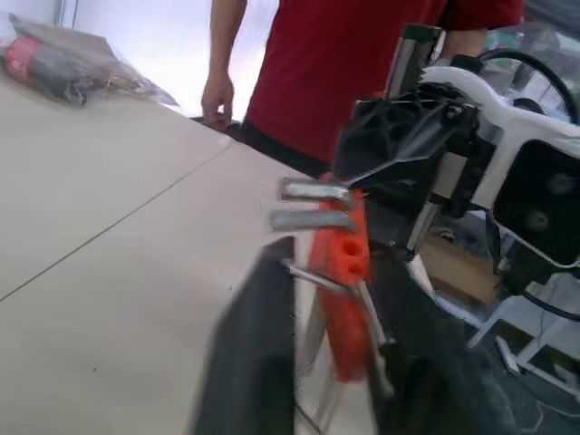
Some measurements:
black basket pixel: black basket not visible
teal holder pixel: no teal holder in view
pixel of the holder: 342,273
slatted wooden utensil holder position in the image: slatted wooden utensil holder not visible
